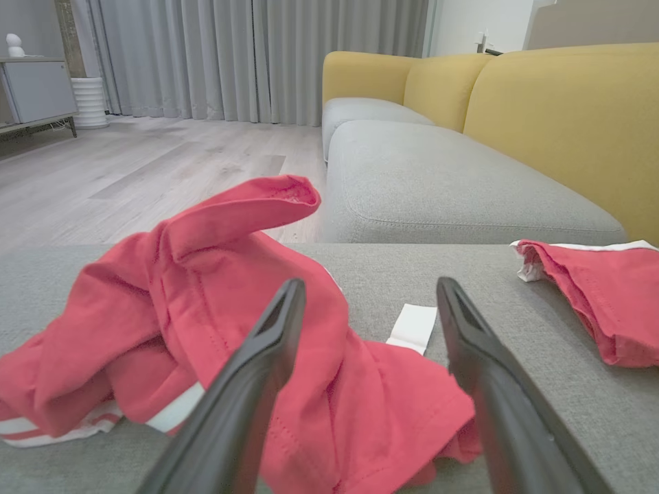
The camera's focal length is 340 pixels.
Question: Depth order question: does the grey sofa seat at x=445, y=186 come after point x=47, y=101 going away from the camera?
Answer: No

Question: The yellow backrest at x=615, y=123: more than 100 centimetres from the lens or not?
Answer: No

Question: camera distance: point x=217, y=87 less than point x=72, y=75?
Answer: No

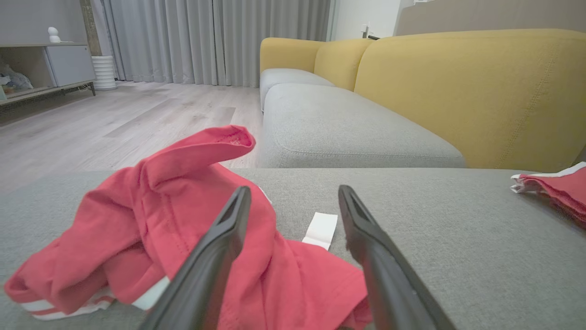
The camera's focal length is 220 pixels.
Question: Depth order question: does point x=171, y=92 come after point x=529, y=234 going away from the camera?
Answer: Yes

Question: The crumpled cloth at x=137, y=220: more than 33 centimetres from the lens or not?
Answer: No

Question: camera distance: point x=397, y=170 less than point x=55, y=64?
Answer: Yes

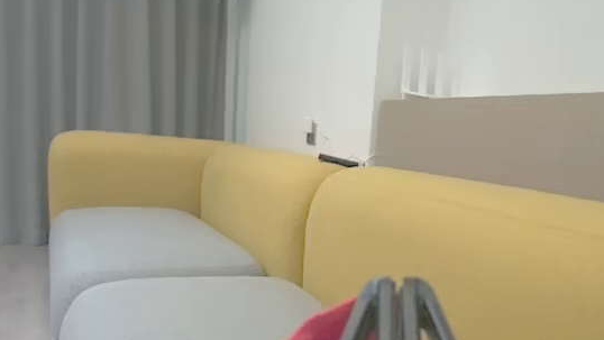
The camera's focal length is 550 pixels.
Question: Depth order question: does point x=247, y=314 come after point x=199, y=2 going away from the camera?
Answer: No

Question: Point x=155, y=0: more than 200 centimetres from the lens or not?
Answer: Yes

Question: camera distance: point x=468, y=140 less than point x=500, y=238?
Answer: No

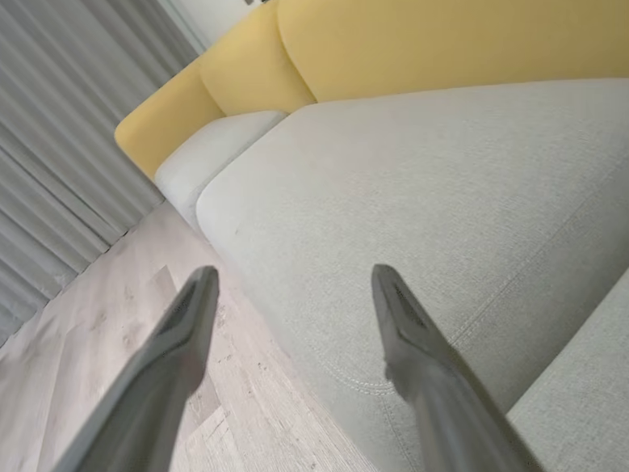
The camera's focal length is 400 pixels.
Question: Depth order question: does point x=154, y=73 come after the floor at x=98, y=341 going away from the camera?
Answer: Yes

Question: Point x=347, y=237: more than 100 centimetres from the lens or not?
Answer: No

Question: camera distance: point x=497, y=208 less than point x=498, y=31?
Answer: Yes

